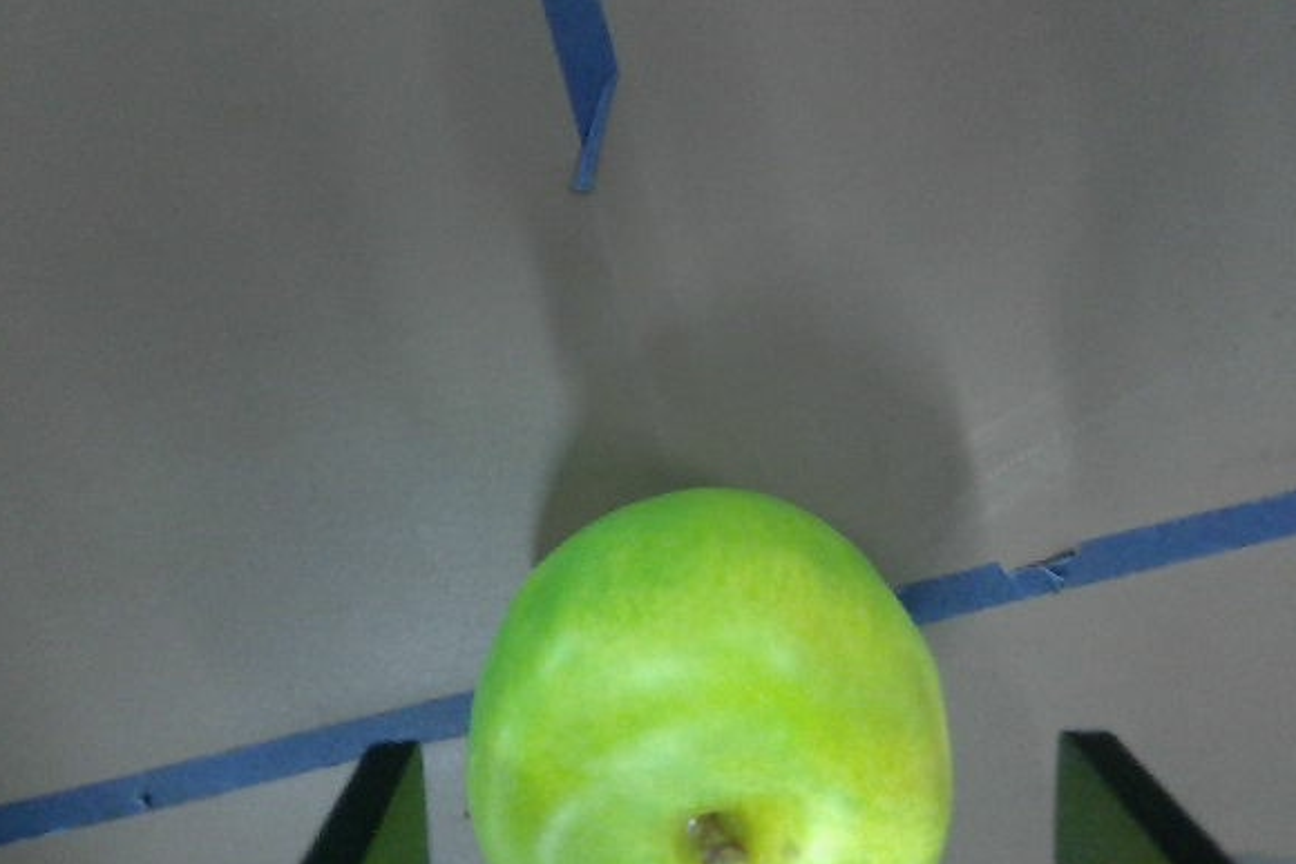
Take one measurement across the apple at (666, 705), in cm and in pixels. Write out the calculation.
Actual size ≈ 7.3 cm
Edges: (474, 705), (941, 705)
Apparent size = 941 - 474 = 467 px
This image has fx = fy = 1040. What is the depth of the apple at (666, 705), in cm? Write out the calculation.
Distance = focal length · actual size / apparent size = 1040 · 7.3 / 467 = 16.3 cm
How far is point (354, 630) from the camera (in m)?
0.215
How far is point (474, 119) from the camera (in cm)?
18.5
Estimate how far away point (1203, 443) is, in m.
0.202
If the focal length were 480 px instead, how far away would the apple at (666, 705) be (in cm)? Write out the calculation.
Distance = focal length · actual size / apparent size = 480 · 7.3 / 467 = 7.5 cm
